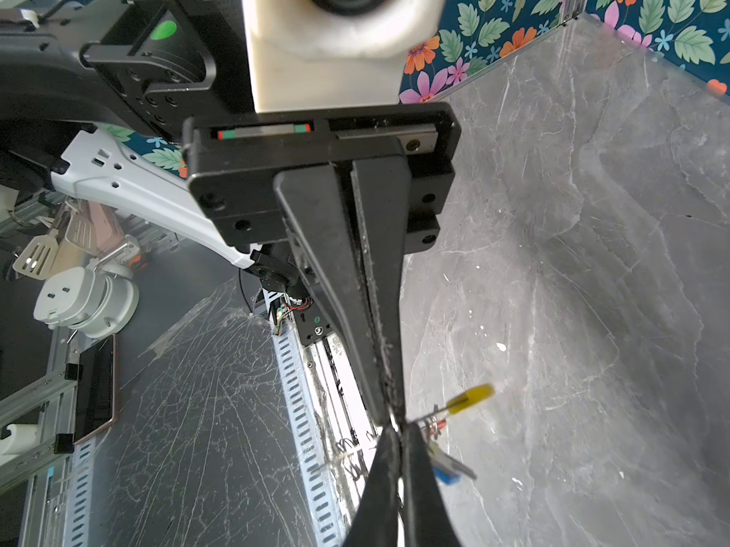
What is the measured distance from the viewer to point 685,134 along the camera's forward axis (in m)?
0.434

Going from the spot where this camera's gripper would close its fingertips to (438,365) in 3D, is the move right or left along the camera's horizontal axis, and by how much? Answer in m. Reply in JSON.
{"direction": "right", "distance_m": 0.098}

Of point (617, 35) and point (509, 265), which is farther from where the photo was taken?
point (617, 35)

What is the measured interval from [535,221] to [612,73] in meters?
0.347

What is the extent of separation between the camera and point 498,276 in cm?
45.1

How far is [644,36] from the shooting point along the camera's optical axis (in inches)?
21.02

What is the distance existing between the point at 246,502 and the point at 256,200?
0.474 m

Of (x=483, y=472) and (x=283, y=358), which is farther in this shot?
(x=283, y=358)

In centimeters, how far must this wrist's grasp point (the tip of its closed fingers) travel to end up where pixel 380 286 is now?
4.4

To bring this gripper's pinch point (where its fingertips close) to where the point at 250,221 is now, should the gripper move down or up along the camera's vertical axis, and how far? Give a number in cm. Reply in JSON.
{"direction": "up", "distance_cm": 6.8}

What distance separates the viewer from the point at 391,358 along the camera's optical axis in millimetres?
98

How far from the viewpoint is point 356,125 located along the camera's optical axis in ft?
0.395

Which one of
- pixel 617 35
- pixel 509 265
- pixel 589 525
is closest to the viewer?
pixel 589 525

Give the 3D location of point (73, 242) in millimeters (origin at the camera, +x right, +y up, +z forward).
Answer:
(-627, 65, 745)

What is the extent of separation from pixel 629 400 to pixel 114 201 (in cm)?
61.7

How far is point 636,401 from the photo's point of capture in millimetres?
336

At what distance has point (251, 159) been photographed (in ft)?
0.344

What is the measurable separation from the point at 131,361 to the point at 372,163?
689 mm

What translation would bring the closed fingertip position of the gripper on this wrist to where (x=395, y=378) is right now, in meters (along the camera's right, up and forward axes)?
(0.000, 0.017, 0.002)

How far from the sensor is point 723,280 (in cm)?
34.7

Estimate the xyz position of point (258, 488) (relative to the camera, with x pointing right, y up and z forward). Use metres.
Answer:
(-0.142, -0.276, 0.449)

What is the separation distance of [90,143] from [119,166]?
1.06 inches

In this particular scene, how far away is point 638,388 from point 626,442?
0.063 metres

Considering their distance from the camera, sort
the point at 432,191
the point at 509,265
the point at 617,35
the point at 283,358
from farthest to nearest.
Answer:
the point at 617,35 > the point at 283,358 > the point at 509,265 > the point at 432,191

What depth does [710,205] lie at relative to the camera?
384mm

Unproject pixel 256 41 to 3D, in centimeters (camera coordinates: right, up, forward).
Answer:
(-2.9, 6.0, 8.7)

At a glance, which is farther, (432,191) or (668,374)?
(668,374)
